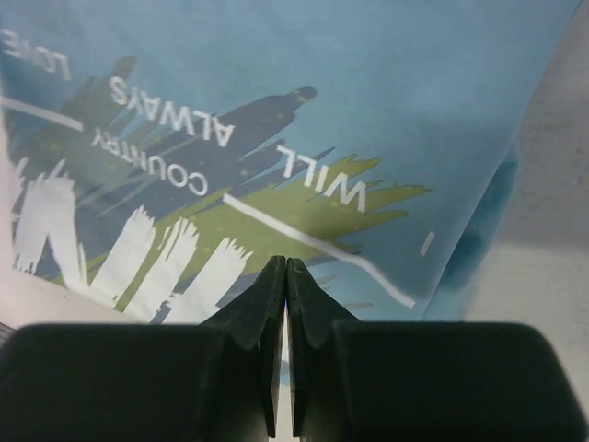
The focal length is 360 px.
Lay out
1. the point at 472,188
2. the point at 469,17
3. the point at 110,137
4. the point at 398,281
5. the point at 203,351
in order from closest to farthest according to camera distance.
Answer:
the point at 203,351 < the point at 469,17 < the point at 472,188 < the point at 398,281 < the point at 110,137

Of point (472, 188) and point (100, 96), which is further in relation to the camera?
point (100, 96)

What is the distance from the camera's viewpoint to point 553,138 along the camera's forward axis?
0.12 meters

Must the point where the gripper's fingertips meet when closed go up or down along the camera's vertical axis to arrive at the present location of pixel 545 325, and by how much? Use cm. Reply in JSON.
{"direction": "down", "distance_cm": 2.7}

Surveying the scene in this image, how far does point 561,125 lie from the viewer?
11.7 centimetres

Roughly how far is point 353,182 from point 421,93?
4.1 centimetres

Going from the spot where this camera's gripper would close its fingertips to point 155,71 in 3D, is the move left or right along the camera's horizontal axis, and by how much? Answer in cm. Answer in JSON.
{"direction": "left", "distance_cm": 5.9}

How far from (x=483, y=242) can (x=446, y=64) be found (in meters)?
0.07

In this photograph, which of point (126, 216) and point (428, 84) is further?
point (126, 216)

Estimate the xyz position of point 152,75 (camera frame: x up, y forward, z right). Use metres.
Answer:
(0.064, 0.163, -0.064)

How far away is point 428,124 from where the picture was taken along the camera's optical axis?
12.9cm

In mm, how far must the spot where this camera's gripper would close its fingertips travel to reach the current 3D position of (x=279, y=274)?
27

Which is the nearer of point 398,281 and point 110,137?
point 398,281

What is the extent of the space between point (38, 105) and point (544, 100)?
0.786ft

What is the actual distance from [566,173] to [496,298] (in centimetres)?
6.1

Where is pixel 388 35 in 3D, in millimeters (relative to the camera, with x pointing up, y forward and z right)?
(61, 120, 31)

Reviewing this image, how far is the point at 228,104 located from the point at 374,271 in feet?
0.32

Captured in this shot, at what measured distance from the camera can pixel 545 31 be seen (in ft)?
0.35

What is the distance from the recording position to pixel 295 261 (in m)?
0.14

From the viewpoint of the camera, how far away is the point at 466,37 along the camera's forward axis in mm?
113

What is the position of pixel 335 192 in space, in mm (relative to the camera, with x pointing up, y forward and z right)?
(10, 151, 17)

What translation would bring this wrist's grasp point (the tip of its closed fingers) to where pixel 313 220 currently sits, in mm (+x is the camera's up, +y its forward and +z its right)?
(17, 12, 11)

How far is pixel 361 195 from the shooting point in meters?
0.15

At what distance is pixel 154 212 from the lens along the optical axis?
0.20 metres

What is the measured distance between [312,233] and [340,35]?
0.08 m

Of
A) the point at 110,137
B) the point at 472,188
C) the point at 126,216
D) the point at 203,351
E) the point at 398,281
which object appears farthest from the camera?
the point at 126,216

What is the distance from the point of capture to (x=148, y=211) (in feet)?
0.68
